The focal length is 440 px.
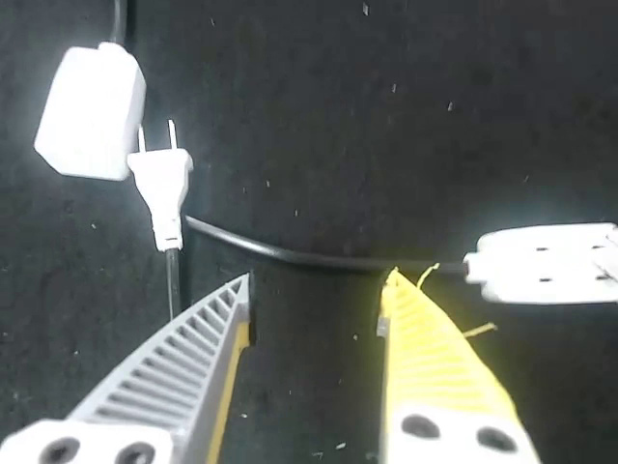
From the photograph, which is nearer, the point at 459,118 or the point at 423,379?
the point at 423,379

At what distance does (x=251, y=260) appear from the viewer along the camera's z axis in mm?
184

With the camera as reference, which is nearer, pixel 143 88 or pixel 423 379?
pixel 423 379

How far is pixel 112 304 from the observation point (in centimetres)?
17.7

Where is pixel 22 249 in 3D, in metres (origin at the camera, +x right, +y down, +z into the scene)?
(-0.112, 0.010, 0.180)

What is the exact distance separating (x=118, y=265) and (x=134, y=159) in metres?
0.043

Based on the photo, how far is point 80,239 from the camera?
7.18 inches

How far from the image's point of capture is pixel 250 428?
168mm

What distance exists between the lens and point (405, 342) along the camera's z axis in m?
0.100

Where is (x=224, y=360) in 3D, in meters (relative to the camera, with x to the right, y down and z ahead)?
(-0.016, 0.029, 0.096)

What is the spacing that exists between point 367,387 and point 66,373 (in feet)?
0.384

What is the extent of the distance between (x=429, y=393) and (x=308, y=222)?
0.365ft

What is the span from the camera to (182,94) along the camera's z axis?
7.95 inches

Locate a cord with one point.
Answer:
(289,256)

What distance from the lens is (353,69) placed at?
210mm

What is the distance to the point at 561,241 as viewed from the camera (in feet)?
0.561

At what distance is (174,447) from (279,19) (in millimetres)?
199

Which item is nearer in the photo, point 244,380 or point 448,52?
point 244,380
